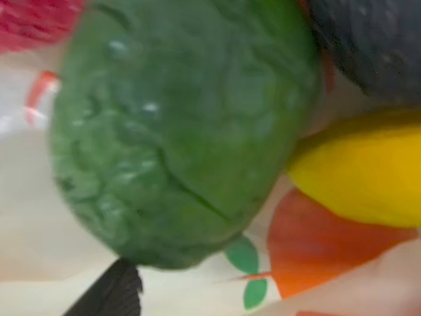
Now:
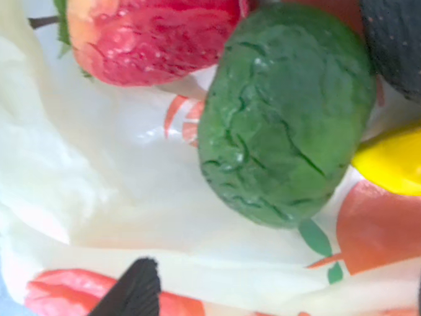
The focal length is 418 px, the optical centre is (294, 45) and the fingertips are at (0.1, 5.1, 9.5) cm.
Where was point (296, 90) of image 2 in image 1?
[177, 94]
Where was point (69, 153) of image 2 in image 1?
out of view
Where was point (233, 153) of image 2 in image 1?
[84, 177]
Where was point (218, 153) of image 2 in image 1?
[66, 172]
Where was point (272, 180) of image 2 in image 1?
[143, 220]
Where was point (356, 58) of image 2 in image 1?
[286, 39]
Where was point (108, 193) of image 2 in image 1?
out of view
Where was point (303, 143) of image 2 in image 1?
[188, 174]
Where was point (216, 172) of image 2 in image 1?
[67, 197]
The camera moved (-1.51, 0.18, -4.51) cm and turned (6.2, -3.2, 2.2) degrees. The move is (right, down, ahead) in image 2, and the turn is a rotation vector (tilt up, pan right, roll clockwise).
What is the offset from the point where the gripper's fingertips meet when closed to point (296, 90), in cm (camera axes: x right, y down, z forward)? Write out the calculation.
Match in image 1: (177, 94)
Lens distortion: small
Corrected for the turn = (177, 94) rotated by (-6.2, 3.2, -2.2) degrees = (203, 144)
Parallax in x = 203 − 296 = -93 px
Pixels from centre = 203 − 294 = -91 px
Depth = (focal length × move right − pixels from centre × move ahead) / parallax = (418 × (-1.51) − (-91) × (-4.51)) / (-93) = (-631.18 − 410.41) / (-93) = -1041.59 / (-93) = 11.2 cm
Right of the camera = (x − centre x) × depth / focal length = (296 − 294) × 11.2 / 418 = 0.1 cm
Down from the camera = (y − centre y) × depth / focal length = (90 − 45) × 11.2 / 418 = 1.2 cm
Offset = (right, down, depth) − fingertips = (0.1, 1.2, 11.2) − (0.1, 5.1, 9.5) = (0.0, -3.9, 1.7) cm
If I closed now, would that point be between the fingertips? no
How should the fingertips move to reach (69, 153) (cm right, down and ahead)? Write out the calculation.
Match in image 1: out of view, so can't triangulate
Estimated depth ≈ 13.7 cm
Right of the camera ≈ -7.4 cm
Down from the camera ≈ 3.3 cm
Offset = (right, down, depth) − fingertips = (-7.4, 3.3, 13.7) − (0.1, 5.1, 9.5) = (-7.5, -1.8, 4.2) cm
If I closed now, would that point be between the fingertips? no
